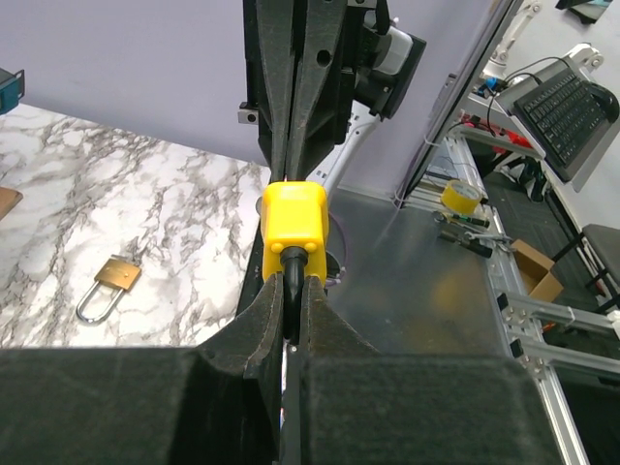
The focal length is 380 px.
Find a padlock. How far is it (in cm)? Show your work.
Position in the image: (119, 275)
Edge pixels: (82, 321), (128, 262)
Apparent size = √((128 − 82)² + (321 − 262)²) = 75 px
Physical size ≈ 11.2 cm
Distance from the camera = focal length × physical size ÷ apparent size = 380 × 11.2 ÷ 75 = 56.7 cm
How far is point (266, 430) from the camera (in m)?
0.06
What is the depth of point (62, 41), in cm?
77.3
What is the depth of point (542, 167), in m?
2.87
